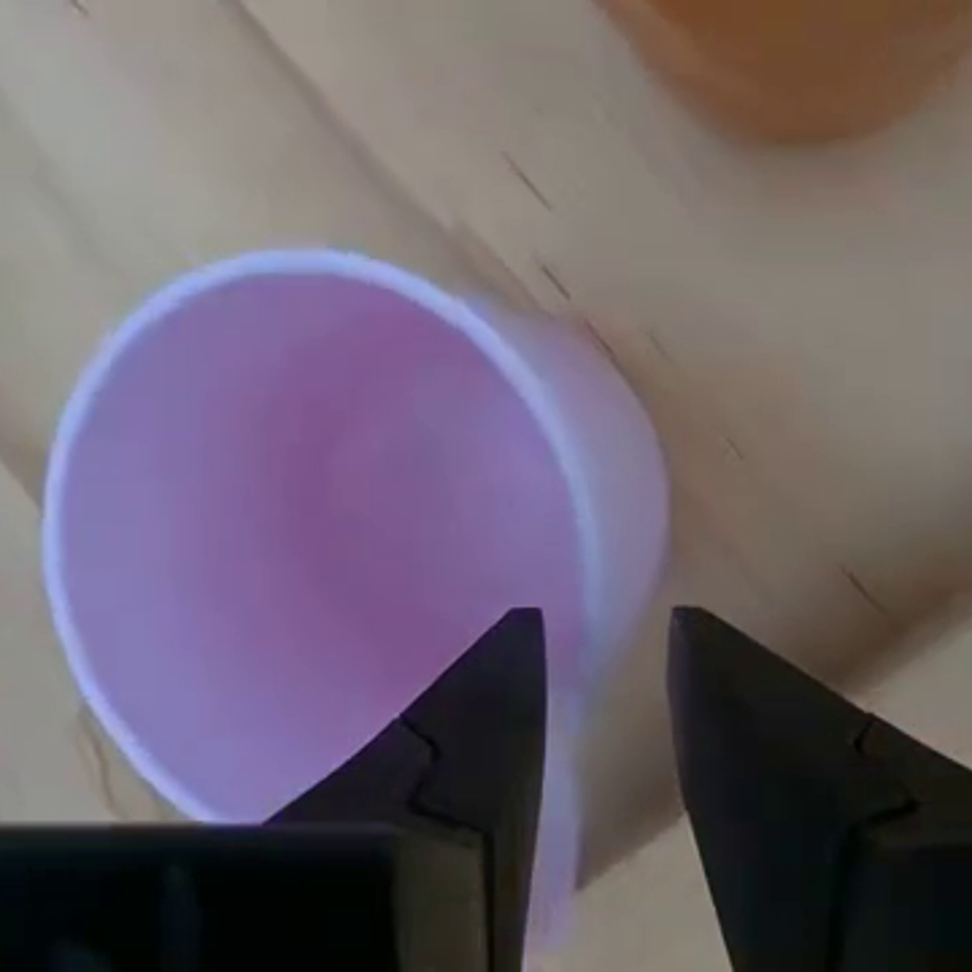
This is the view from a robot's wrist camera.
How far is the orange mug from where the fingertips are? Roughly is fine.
13 cm
